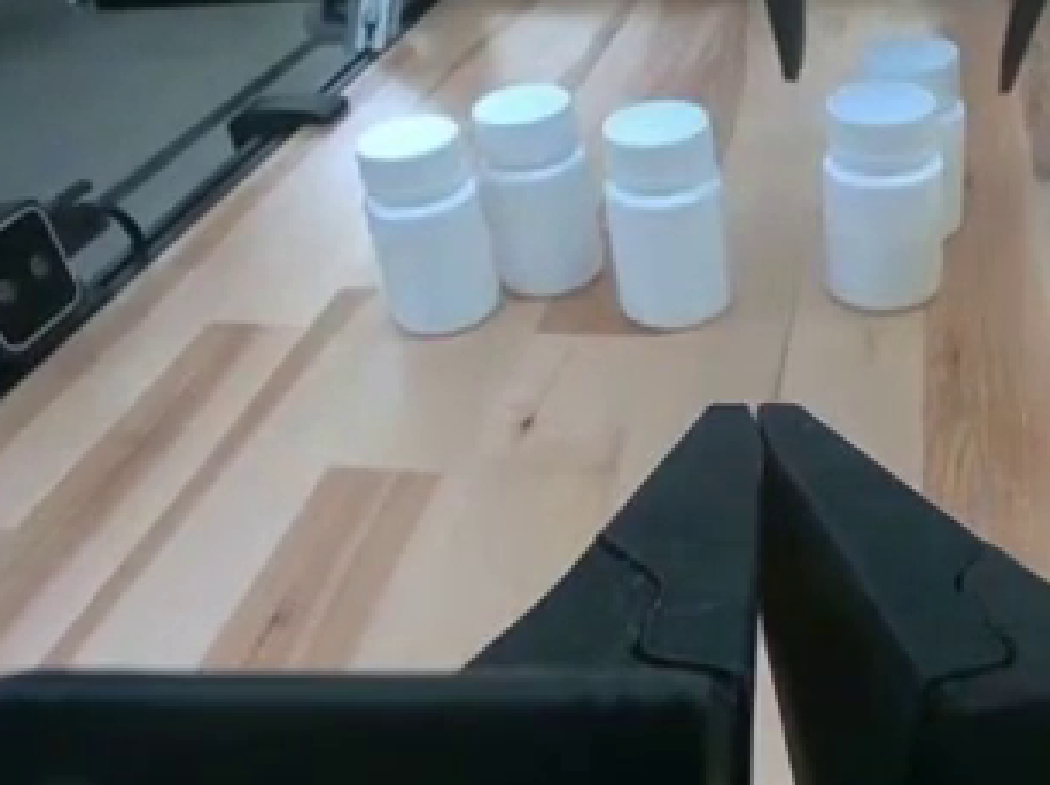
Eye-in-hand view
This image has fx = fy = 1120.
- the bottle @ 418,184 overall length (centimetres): 7.7
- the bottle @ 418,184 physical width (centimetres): 3.6
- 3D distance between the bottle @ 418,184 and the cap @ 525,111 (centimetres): 4.5
